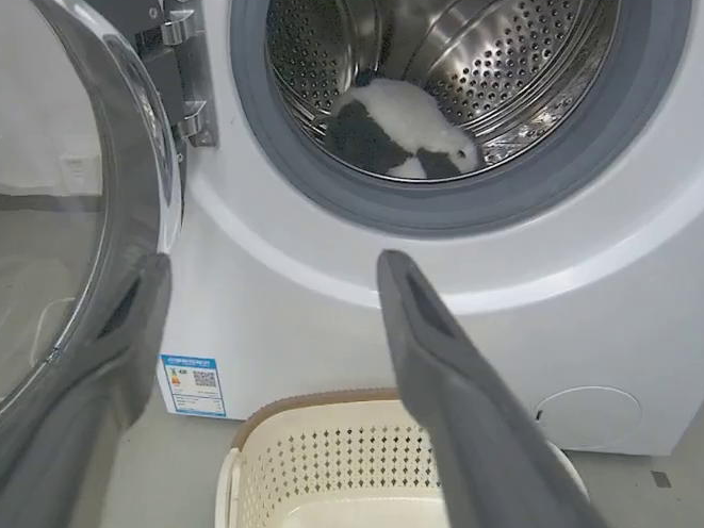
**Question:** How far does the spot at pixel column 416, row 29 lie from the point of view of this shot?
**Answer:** 74.1 cm

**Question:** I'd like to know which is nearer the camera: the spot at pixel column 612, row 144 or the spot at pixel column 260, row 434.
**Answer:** the spot at pixel column 612, row 144

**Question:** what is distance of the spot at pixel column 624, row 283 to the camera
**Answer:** 50.3 cm

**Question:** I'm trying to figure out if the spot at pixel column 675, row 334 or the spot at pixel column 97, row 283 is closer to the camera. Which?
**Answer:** the spot at pixel column 97, row 283

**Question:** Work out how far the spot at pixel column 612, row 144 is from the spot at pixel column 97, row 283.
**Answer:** 41.7 cm

